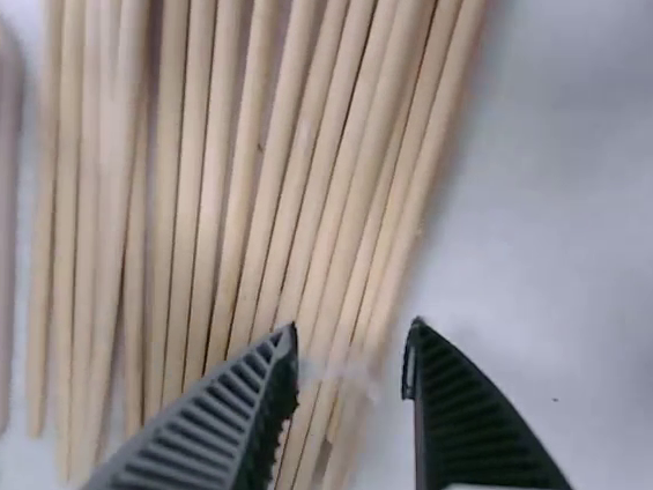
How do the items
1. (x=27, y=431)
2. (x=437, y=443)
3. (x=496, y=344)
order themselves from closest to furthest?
(x=437, y=443), (x=496, y=344), (x=27, y=431)

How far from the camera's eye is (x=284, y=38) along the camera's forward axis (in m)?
0.126

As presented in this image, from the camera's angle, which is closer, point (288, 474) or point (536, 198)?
point (536, 198)

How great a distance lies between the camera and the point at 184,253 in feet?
0.484

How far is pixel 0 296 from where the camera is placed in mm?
158

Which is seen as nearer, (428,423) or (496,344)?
(428,423)

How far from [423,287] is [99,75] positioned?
0.100 meters

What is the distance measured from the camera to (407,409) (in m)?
0.159

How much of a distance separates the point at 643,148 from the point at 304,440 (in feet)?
0.411

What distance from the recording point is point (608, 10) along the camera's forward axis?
11.8 cm

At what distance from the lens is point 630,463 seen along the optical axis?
15.5 cm

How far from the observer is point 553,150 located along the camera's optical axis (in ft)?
0.424

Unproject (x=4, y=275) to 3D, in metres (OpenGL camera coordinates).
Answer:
(-0.096, -0.009, -0.157)

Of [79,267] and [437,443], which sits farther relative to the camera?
[79,267]

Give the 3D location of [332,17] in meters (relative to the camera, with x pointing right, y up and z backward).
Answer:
(0.001, 0.053, -0.124)

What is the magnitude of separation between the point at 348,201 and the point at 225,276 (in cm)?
4.1

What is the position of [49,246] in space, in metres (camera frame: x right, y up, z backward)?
(-0.080, -0.001, -0.153)

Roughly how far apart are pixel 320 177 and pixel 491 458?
0.079m

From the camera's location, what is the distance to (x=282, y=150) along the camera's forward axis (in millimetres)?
135

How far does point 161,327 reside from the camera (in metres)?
0.156

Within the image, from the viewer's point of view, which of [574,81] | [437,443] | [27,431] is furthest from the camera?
[27,431]

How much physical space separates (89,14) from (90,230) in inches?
2.24

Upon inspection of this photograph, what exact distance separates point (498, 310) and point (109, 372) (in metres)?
0.120
